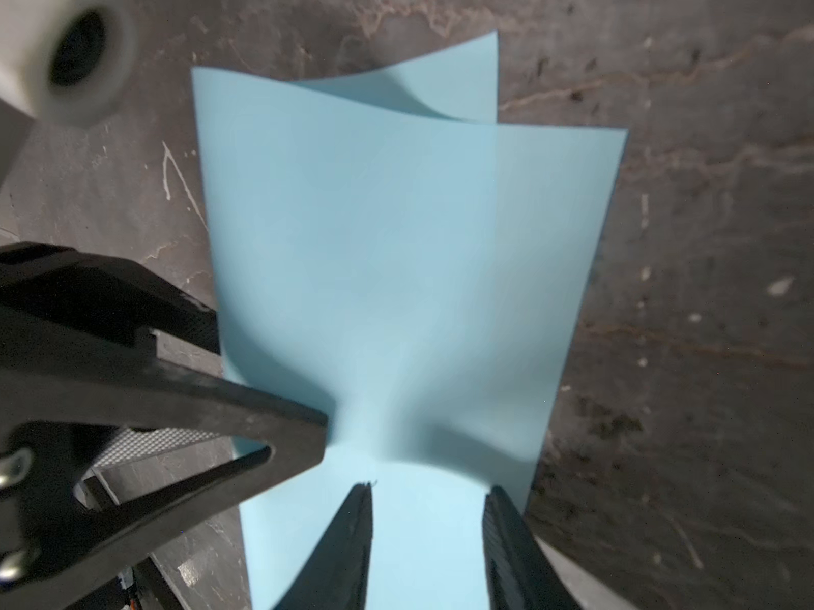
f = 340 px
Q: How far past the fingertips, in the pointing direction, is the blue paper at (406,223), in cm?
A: 2.8
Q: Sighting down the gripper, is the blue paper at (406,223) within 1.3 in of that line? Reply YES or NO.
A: NO.
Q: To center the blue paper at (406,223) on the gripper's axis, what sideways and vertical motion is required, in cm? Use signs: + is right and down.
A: -0.4, -6.5
